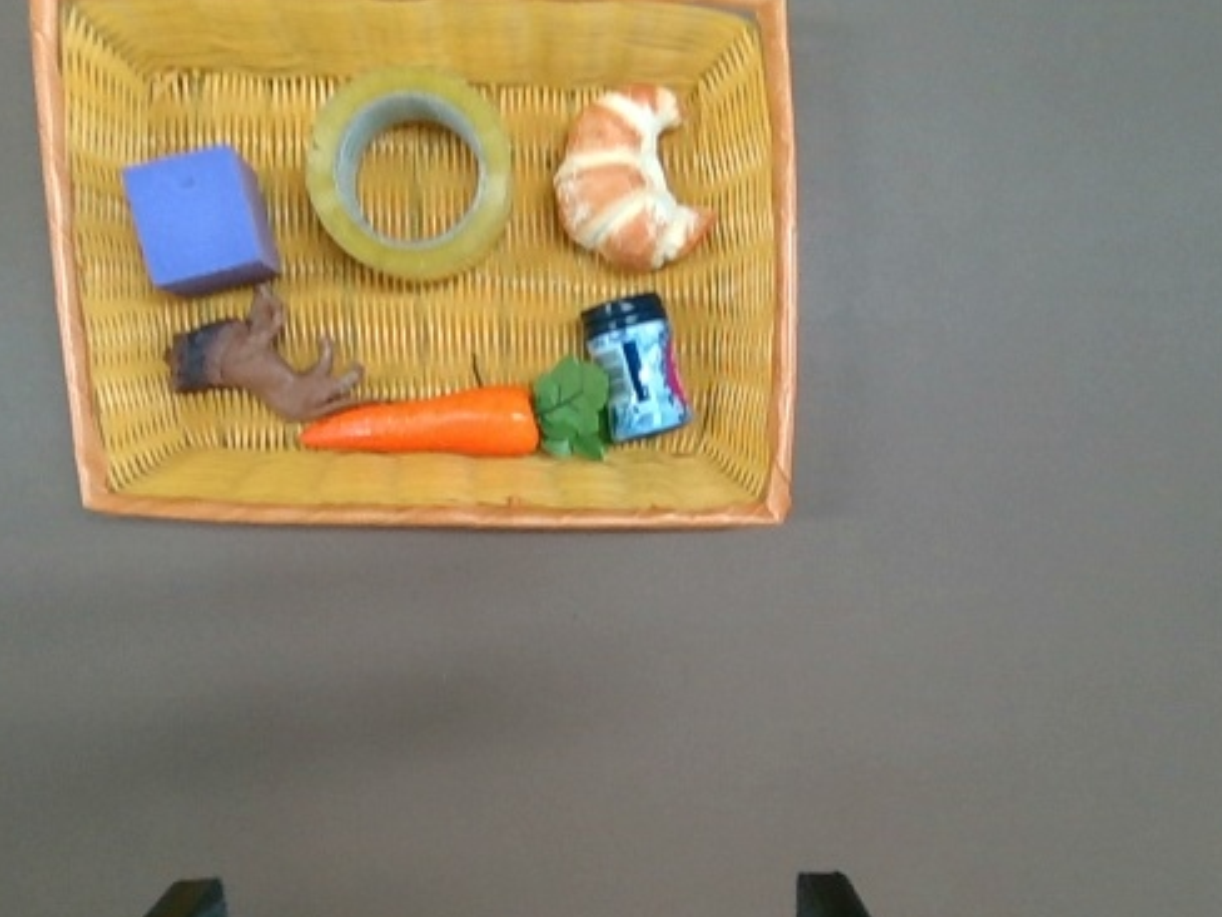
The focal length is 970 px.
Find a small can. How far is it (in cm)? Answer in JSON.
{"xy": [627, 331], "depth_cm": 54.5}
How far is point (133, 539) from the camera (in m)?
0.594
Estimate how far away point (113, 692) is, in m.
0.604
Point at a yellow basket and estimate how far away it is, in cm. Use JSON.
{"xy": [159, 58], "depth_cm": 54.5}
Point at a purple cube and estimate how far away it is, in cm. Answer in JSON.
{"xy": [199, 209], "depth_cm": 51.6}
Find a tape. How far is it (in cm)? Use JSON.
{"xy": [381, 101], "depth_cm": 52.6}
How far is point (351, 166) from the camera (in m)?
0.549
